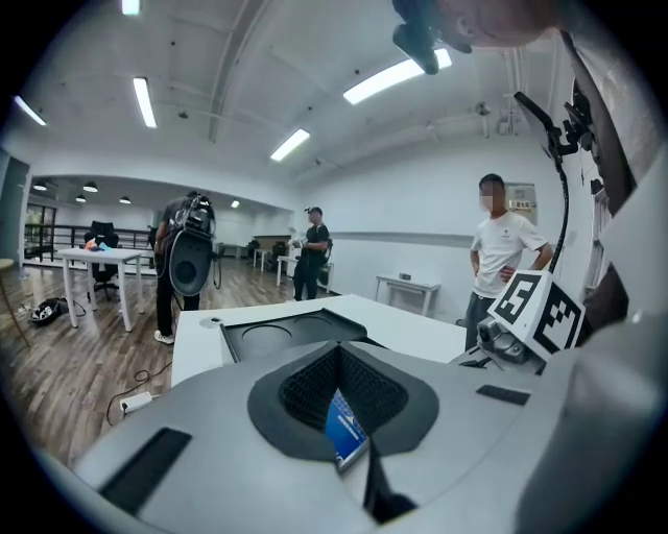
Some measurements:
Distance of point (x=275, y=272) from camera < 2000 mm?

No.

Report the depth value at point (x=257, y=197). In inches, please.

146.8 in.

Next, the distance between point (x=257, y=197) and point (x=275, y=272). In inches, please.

91.9 in.

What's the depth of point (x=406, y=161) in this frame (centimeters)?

229.8 cm.

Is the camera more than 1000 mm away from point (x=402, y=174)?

Yes.

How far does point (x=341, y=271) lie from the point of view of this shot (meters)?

3.379 m.

